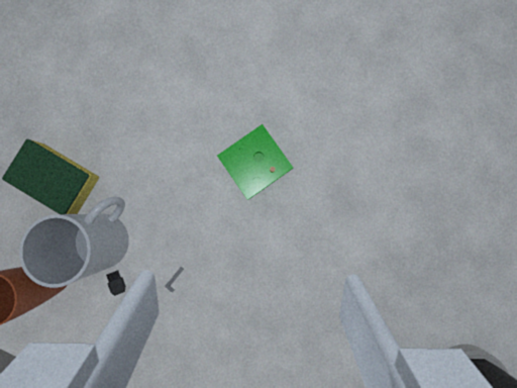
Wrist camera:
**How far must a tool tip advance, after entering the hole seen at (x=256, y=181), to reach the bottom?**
0.4 cm.

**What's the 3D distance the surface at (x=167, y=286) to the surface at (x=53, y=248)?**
14.7 cm.

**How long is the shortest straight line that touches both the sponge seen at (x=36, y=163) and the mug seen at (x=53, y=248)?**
1.2 cm.

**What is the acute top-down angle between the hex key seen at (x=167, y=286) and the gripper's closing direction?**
52°.

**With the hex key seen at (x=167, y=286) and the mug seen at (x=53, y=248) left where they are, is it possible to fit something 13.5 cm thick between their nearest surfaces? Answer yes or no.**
No.

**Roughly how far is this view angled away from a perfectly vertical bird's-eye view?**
3°.

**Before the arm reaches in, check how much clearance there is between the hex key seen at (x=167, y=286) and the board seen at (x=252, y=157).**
12.9 cm.

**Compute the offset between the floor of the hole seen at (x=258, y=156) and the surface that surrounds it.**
0.8 cm.

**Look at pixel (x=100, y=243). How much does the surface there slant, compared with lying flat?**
90°.

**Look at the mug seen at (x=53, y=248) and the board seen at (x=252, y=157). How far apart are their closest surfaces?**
13.1 cm.

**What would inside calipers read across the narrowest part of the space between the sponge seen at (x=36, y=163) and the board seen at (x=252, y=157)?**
16.9 cm.

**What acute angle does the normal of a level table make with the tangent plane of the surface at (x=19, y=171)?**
90°.

